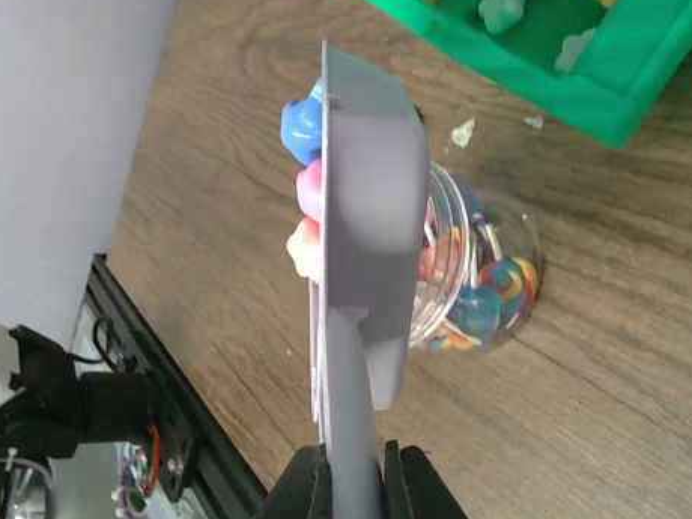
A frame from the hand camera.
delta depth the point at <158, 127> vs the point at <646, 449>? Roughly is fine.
0.44 m
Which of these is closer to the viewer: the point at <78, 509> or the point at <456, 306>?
the point at <456, 306>
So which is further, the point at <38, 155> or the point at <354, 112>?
the point at <38, 155>
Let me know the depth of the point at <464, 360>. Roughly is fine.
0.28 m
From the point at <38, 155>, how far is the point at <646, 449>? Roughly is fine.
0.71 m
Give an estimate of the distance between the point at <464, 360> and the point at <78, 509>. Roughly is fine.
0.60 m
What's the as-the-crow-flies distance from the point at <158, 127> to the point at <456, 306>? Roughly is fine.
0.50 m
